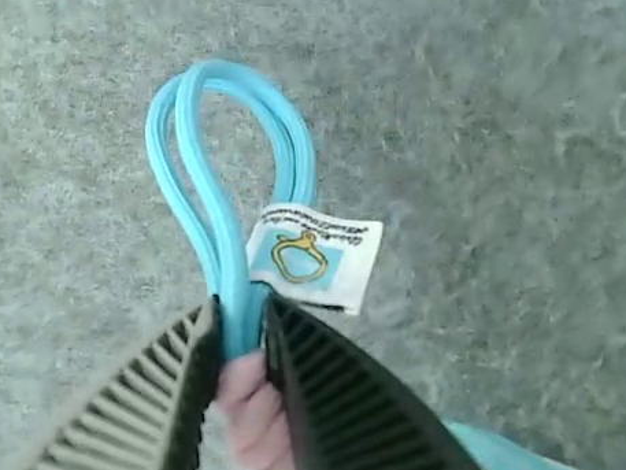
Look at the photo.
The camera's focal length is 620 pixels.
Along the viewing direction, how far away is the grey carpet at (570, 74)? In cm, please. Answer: Maybe 21.1 cm.
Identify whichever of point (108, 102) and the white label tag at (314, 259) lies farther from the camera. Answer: Point (108, 102) is deeper.
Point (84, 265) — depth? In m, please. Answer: Roughly 0.214 m.
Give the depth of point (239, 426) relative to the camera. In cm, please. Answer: Close to 12.4 cm.
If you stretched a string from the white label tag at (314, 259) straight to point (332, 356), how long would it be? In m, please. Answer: I'd say 0.034 m.
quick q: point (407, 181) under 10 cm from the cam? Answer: No.
